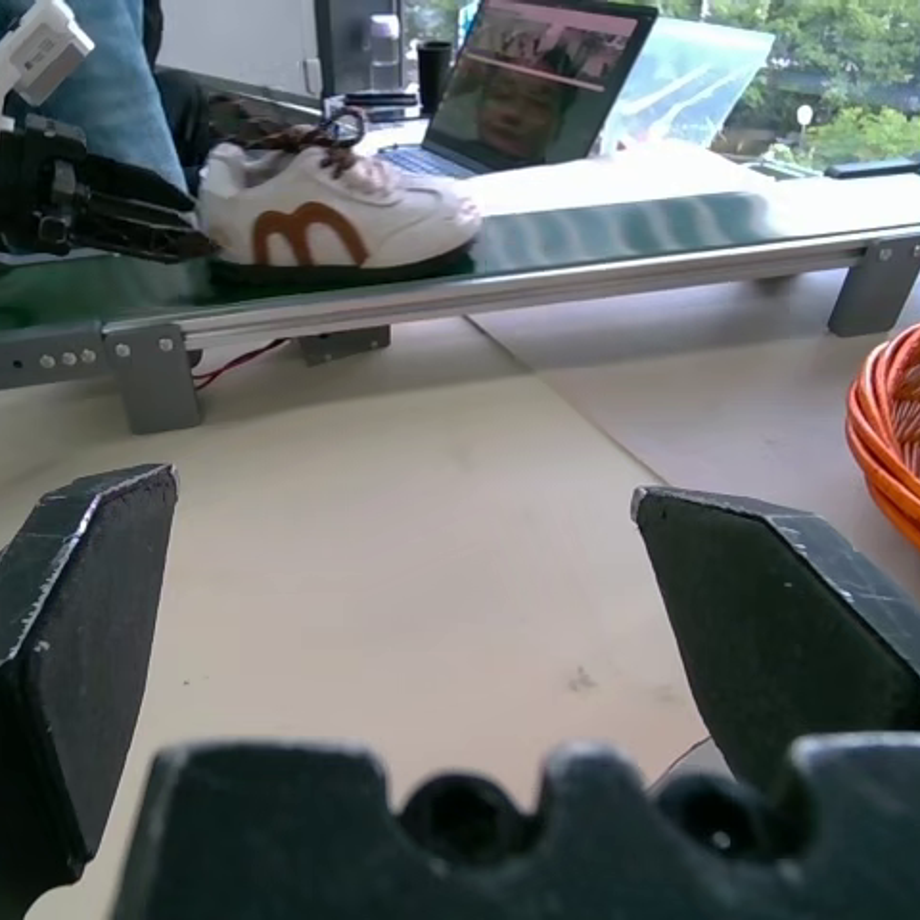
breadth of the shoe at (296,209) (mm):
85
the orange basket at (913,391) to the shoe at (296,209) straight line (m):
0.31
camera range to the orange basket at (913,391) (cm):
35
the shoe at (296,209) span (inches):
6
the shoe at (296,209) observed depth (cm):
39
